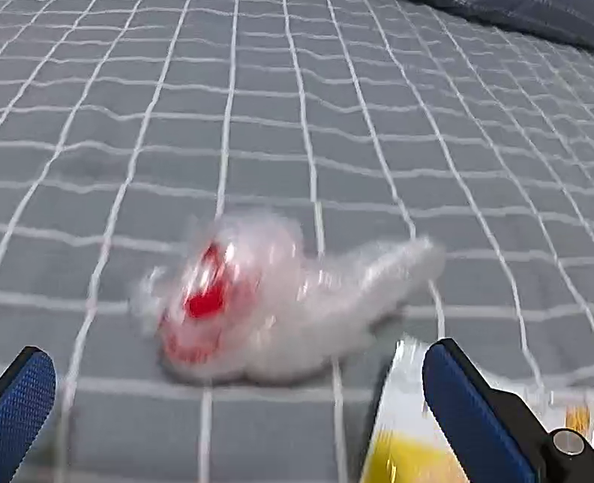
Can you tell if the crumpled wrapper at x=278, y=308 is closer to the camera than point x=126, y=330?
yes
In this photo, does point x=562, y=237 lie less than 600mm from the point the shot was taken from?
yes
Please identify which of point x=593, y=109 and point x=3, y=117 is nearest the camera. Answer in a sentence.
Point x=3, y=117 sits closer.
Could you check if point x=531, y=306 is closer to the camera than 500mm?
yes
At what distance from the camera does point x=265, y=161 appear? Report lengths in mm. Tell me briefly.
261mm from the camera.
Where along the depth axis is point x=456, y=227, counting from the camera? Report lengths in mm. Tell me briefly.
Looks like 251mm.
